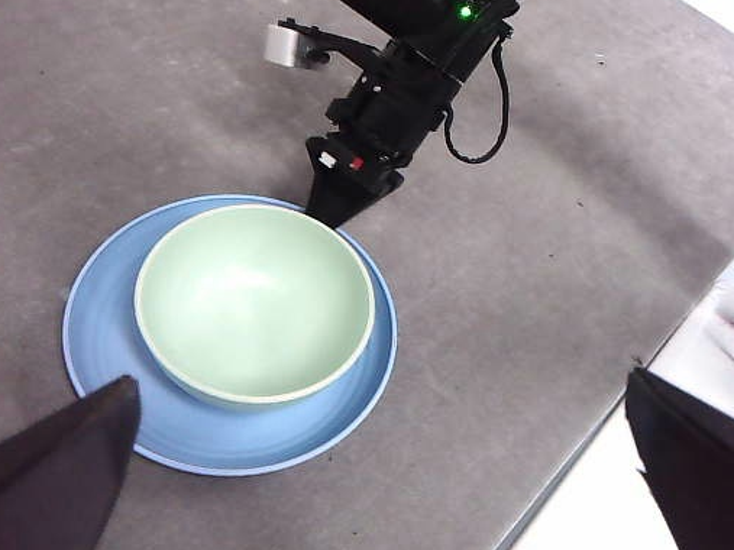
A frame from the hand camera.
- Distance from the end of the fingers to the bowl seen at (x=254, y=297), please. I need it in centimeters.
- ~33 centimeters
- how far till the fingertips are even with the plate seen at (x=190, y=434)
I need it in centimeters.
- ~21 centimeters
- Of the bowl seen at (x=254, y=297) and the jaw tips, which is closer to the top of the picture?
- the bowl seen at (x=254, y=297)
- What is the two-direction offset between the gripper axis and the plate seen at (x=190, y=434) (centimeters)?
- 11 centimeters to the left; 17 centimeters down
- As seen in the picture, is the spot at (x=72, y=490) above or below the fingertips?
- below
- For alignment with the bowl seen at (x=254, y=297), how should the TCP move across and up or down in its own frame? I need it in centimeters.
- 9 centimeters to the left; 13 centimeters down
